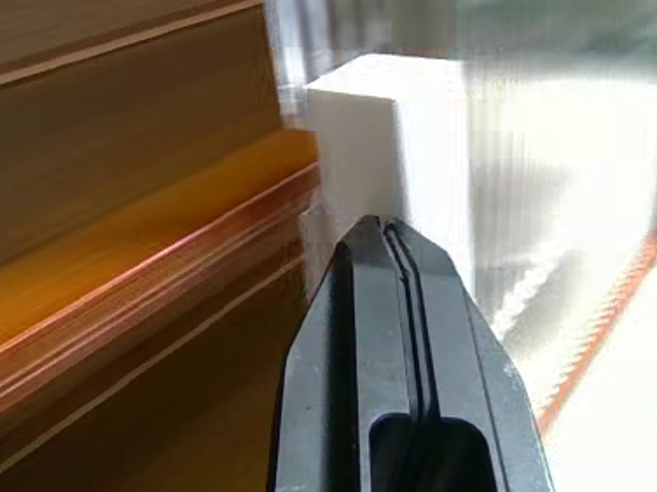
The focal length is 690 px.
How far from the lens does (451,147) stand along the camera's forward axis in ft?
0.359

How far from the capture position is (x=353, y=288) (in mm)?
82

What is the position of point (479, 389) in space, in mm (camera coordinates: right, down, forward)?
(16, 15, 73)

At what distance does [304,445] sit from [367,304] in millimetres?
19

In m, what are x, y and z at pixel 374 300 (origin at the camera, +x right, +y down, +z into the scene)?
(0.005, 0.006, 0.081)

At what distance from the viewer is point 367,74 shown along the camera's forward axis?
0.108m

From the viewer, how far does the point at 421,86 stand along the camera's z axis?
0.335 ft

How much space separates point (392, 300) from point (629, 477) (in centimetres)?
24.8

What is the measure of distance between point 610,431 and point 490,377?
0.851 ft

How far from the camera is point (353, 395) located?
71mm

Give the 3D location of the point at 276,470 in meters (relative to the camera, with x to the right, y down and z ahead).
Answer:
(-0.005, 0.021, 0.066)

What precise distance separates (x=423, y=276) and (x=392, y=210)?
0.022 metres

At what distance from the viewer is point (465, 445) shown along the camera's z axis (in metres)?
0.071

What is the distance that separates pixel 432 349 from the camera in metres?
0.076

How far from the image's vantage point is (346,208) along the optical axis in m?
0.115

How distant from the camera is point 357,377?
0.071 meters
